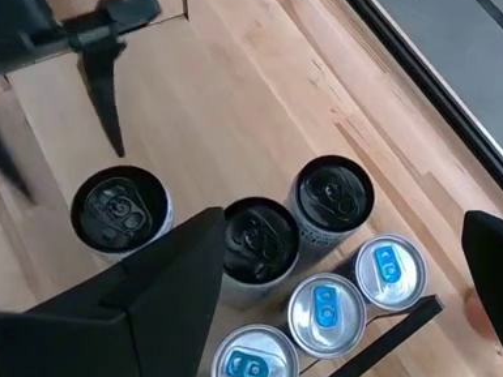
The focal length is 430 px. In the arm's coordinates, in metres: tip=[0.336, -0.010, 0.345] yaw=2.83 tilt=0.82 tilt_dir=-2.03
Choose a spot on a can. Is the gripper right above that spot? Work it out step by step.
Can: at (256, 356)
Spot straight below the gripper: (288, 301)
Offset right in the picture ≈ -0.018 m
Offset up in the picture ≈ -0.032 m
Picture right, in the arm's axes = (cos(yaw), sin(yaw)) = (cos(2.83), sin(2.83)) = (-0.952, 0.307)
Picture up, in the arm's axes = (-sin(yaw), cos(yaw)) = (-0.307, -0.952)
Move = offset right * picture right + offset up * picture up = -0.018 * (-0.952, 0.307) + (-0.032) * (-0.307, -0.952) = (0.027, 0.025) m
Target = tip + move = (0.336, -0.010) + (0.027, 0.025) = (0.363, 0.015) m
Length of the move = sqrt(0.027^2 + 0.025^2) = 0.037 m
Lined up (within 0.02 m)? 0.037 >= 0.02, so no
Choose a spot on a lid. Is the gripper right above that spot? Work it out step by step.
Lid: at (325, 311)
Spot straight below the gripper: (288, 301)
Offset right in the picture ≈ 0.025 m
Offset up in the picture ≈ -0.006 m
Picture right, in the arm's axes = (cos(yaw), sin(yaw)) = (cos(2.83), sin(2.83)) = (-0.952, 0.307)
Picture up, in the arm's axes = (-sin(yaw), cos(yaw)) = (-0.307, -0.952)
Move = offset right * picture right + offset up * picture up = 0.025 * (-0.952, 0.307) + (-0.006) * (-0.307, -0.952) = (-0.022, 0.013) m
Target = tip + move = (0.336, -0.010) + (-0.022, 0.013) = (0.314, 0.003) m
Length of the move = sqrt((-0.022)^2 + 0.013^2) = 0.026 m
Lined up (within 0.02 m)? 0.026 >= 0.02, so no
